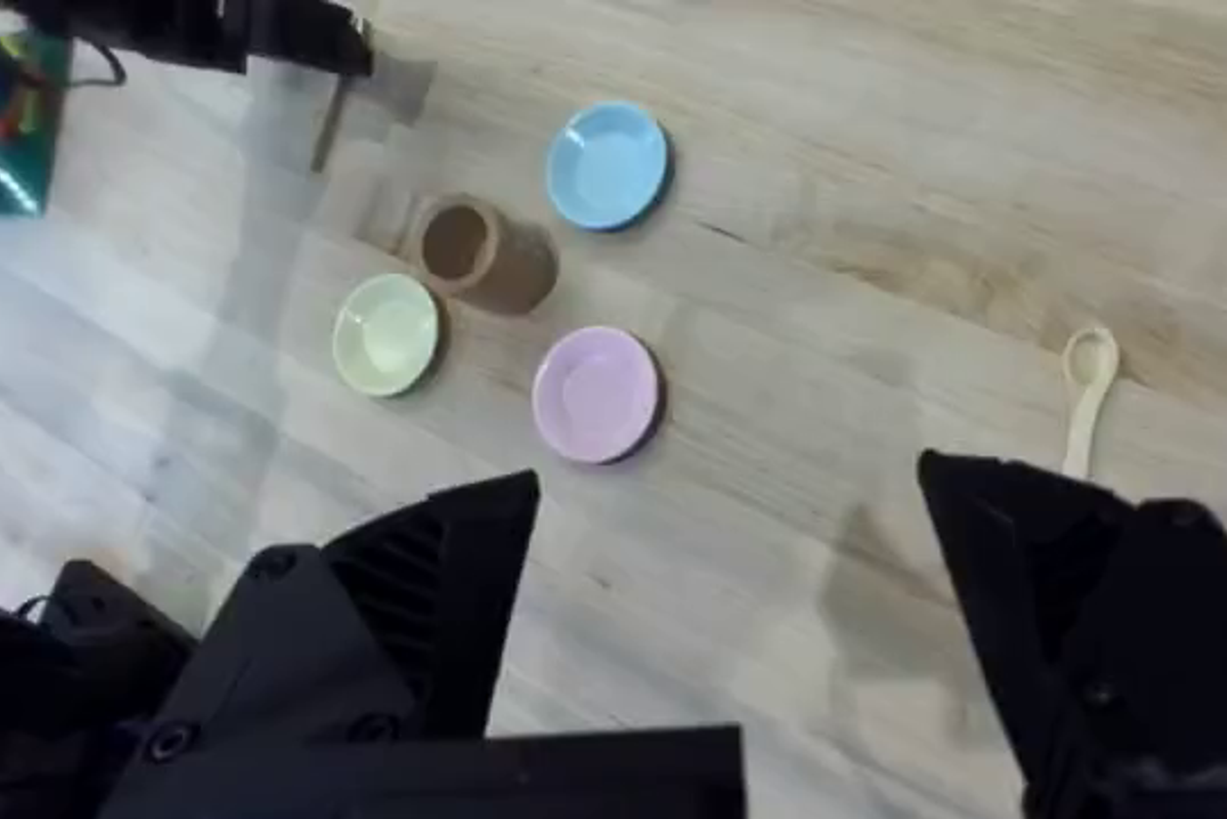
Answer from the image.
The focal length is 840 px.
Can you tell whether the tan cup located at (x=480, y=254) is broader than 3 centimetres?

yes

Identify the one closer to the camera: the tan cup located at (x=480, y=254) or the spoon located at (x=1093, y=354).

the spoon

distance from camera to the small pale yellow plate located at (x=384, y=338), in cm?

approximately 53.8 centimetres

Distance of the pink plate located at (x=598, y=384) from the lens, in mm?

approximately 482 millimetres

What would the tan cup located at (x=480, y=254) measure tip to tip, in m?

approximately 0.083 metres

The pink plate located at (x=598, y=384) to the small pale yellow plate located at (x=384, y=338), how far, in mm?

approximately 160 millimetres

